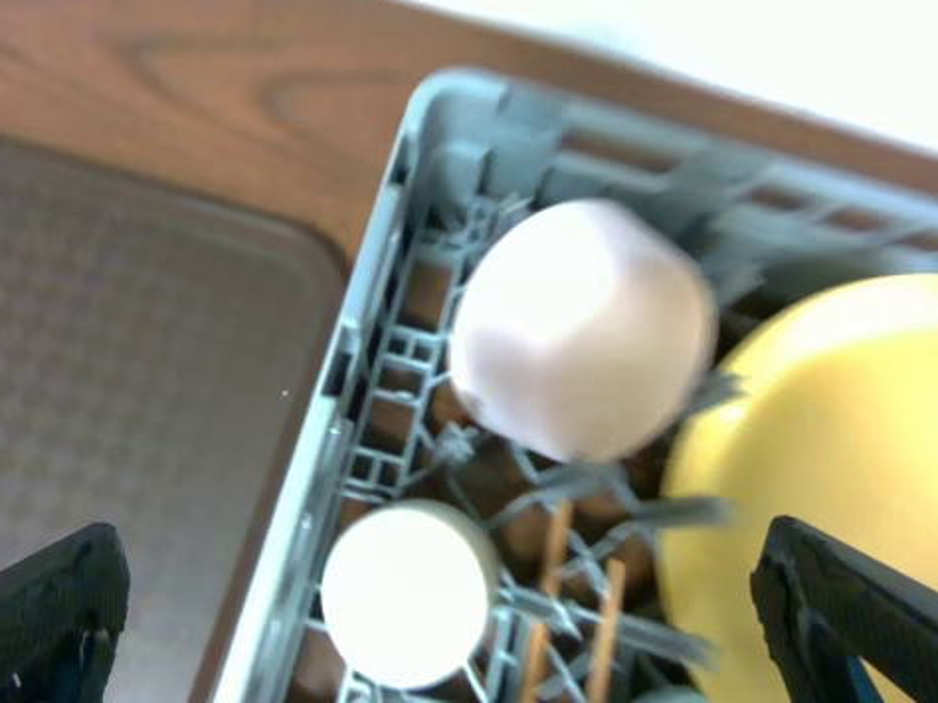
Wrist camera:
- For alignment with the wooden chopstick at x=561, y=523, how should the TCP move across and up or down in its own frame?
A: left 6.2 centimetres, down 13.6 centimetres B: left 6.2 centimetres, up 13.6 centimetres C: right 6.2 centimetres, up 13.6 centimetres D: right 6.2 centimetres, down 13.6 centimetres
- D
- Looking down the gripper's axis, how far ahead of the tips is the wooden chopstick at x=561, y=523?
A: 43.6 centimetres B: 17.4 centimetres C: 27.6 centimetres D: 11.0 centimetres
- B
